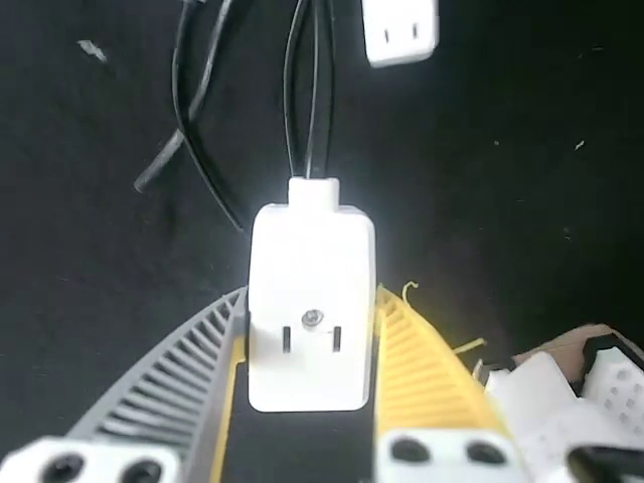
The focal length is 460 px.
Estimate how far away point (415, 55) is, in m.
0.211
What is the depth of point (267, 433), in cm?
33.5
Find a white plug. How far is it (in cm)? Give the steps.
Location: (400, 27)
Endpoints: (364, 33), (438, 33)
Apparent size = 438 − 364 = 74 px
Actual size ≈ 3.3 cm
Depth = focal length × actual size ÷ apparent size = 460 × 3.3 ÷ 74 = 20.5 cm
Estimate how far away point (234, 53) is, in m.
0.233
